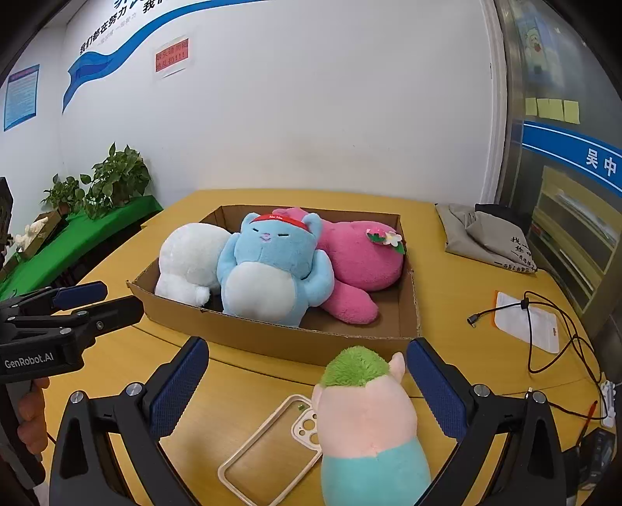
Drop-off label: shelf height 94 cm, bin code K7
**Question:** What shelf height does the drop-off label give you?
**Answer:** 94 cm

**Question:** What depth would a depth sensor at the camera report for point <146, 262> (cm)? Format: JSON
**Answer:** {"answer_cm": 53.4}

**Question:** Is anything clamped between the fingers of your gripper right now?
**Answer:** No, the gripper's jaws are open and nothing is clamped between them.

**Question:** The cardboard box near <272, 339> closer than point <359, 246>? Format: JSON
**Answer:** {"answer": true}

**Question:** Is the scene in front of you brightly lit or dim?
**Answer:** It is brightly and fairly evenly lit.

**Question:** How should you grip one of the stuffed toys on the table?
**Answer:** Gently, around its soft body

